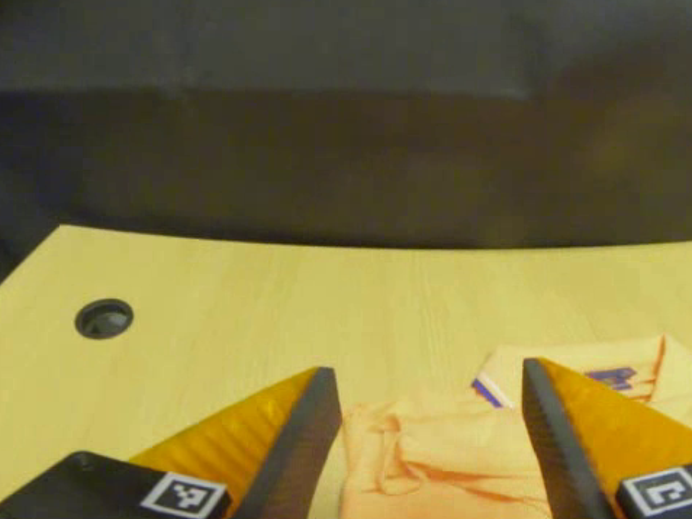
The camera depth at the spot at (673, 310) is 0.363 m.
Between the wooden table near (373, 318) and the spot at (483, 513), the nearer to the camera turns out to be the spot at (483, 513).
The spot at (565, 399) sits 0.115 m from the camera.
In camera coordinates, the spot at (292, 5) has a depth of 0.335 m.
Along the camera's viewing axis, the spot at (139, 353) is 0.350 m out.
The Euclidean distance from the spot at (483, 513) to the wooden table near (373, 318) measures 0.207 m.
The spot at (166, 409) and the spot at (139, 353) sit about 0.068 m from each other.
The z-distance from the camera to the spot at (166, 409) is 0.305 m.
